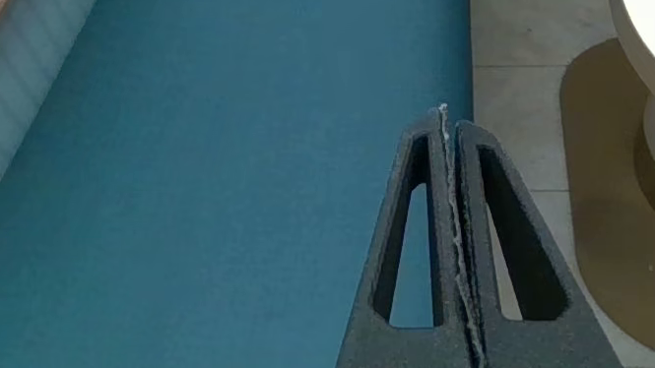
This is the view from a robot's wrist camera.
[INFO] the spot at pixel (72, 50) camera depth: 0.851 m
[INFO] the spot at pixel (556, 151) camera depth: 1.273 m
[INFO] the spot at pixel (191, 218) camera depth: 0.656 m
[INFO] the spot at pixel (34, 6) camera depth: 0.808 m
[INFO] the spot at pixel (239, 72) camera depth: 0.773 m
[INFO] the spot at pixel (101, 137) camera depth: 0.746 m
